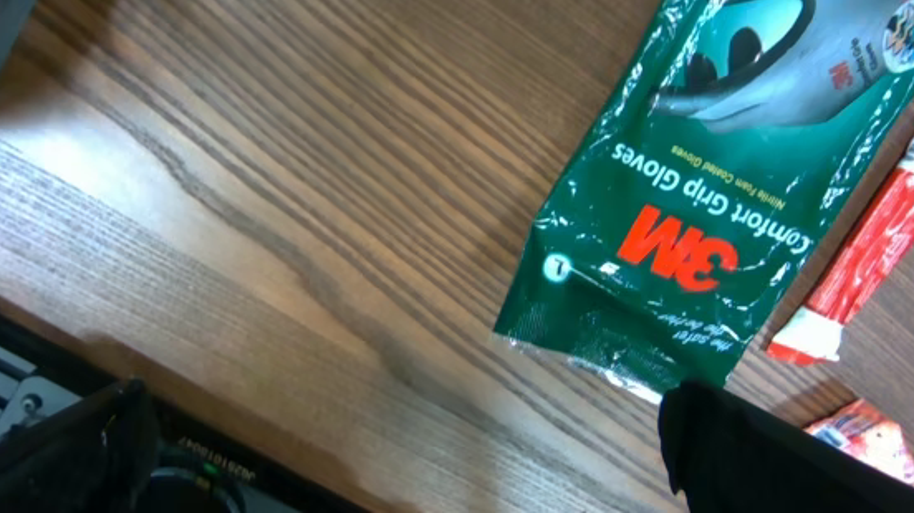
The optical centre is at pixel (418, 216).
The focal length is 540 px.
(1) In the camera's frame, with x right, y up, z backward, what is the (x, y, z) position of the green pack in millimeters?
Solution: [165, 73, -236]
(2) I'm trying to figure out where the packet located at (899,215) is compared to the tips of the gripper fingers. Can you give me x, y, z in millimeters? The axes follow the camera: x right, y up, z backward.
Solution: [247, 34, -175]
